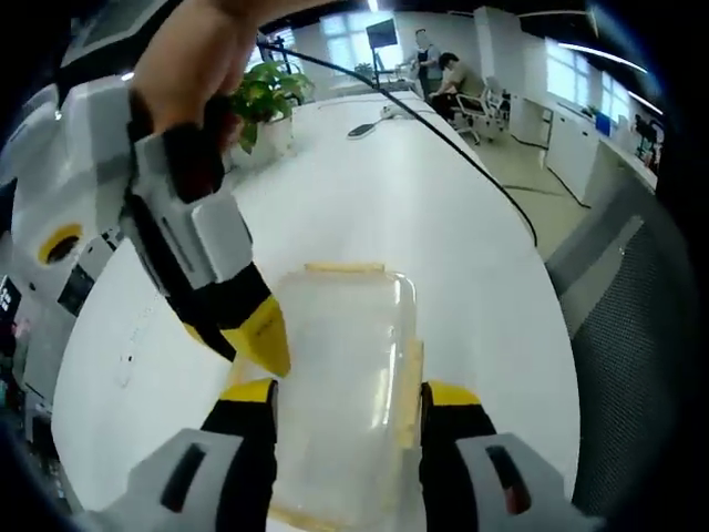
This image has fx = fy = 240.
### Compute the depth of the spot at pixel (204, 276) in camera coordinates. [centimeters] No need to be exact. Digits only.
7

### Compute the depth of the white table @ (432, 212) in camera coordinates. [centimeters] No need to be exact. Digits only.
31

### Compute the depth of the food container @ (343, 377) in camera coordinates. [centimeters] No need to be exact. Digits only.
19

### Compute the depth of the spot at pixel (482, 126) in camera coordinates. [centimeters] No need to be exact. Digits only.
235

